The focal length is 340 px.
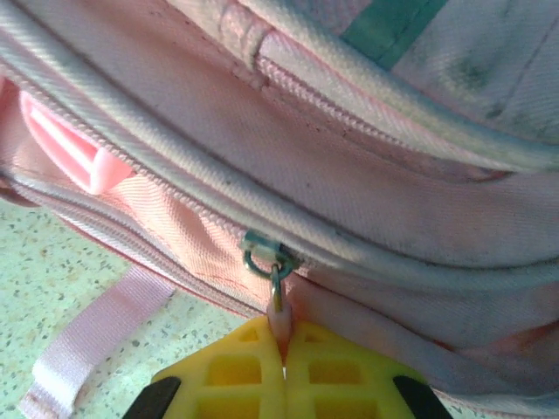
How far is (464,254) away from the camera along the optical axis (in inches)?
2.85

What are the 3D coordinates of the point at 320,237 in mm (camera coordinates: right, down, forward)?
(8, 5, 68)

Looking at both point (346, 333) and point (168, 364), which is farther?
point (168, 364)

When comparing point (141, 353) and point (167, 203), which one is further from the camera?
point (141, 353)

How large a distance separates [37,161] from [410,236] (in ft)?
0.355

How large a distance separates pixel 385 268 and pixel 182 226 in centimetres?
5.0

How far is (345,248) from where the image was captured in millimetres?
69

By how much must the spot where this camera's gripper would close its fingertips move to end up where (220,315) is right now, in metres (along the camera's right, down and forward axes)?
(-0.031, 0.016, 0.077)

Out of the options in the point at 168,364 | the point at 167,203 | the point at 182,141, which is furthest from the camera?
the point at 168,364

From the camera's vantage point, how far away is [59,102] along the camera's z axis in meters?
0.062

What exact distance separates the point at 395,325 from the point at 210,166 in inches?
2.29

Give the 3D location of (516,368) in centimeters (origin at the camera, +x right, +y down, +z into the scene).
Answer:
(6.1, 4.0, 8.7)

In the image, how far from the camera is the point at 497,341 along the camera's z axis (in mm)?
85

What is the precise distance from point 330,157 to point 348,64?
1.8cm

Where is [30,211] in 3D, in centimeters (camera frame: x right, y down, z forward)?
(-13.3, -0.1, 17.9)

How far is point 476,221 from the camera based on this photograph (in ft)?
0.239

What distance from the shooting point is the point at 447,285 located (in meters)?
0.073

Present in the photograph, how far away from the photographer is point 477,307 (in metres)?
0.079

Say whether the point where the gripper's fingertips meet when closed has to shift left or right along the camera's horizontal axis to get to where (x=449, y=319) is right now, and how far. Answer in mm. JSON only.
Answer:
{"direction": "right", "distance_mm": 39}

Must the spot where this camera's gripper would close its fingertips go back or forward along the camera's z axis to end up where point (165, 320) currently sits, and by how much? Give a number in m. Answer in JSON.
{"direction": "forward", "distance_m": 0.078}

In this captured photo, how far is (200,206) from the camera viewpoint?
70 millimetres

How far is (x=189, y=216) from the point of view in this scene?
0.276 feet

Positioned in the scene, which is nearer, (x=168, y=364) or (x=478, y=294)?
(x=478, y=294)

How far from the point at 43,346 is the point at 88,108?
16.5 centimetres

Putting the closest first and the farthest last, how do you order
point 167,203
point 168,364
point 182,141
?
point 182,141 < point 167,203 < point 168,364

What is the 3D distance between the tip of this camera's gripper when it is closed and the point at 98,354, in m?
0.126

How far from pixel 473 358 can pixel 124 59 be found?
0.343 feet
